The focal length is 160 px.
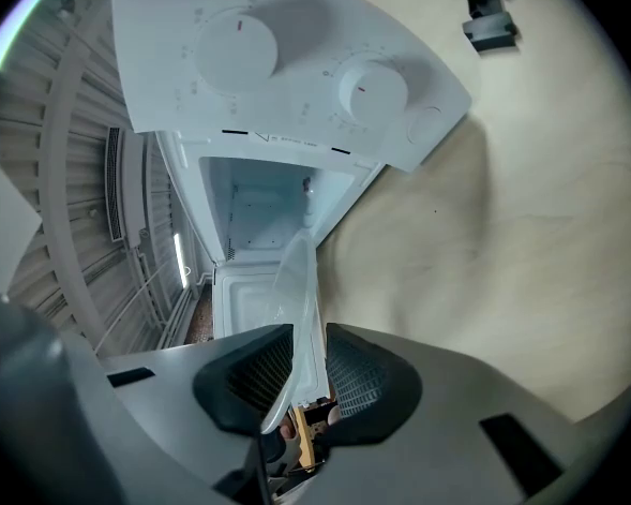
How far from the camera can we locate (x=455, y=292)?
12.8cm

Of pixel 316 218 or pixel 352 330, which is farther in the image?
pixel 316 218

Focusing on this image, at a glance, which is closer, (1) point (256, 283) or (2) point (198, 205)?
(2) point (198, 205)

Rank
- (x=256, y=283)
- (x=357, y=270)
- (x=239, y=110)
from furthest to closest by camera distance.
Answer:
(x=256, y=283) → (x=357, y=270) → (x=239, y=110)

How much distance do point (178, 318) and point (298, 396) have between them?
388.7 cm

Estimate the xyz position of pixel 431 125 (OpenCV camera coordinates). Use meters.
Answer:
(0.099, -0.104, 0.097)

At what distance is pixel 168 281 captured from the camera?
2994 mm

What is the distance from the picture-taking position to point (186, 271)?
3.254m

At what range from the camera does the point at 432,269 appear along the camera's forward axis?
0.152 metres

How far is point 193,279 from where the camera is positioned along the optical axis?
3.618 m

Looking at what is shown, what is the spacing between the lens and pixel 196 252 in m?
3.873

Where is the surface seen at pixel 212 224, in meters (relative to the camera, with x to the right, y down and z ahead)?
(-0.156, -0.041, 0.217)

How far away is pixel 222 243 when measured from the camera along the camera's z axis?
294 mm

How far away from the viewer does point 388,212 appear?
20.4 cm

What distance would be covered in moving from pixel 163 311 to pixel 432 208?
404.4 cm

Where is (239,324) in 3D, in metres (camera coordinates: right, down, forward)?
(-0.171, 0.166, 0.331)

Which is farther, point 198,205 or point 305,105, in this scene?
point 198,205

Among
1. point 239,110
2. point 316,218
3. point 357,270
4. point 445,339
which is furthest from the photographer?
point 316,218

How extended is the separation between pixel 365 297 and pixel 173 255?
4.805 m

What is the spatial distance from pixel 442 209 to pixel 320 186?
217mm

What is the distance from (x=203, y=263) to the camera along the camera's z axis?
406.8cm

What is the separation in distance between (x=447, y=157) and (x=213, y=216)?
296 mm

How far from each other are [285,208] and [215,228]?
11.23 inches
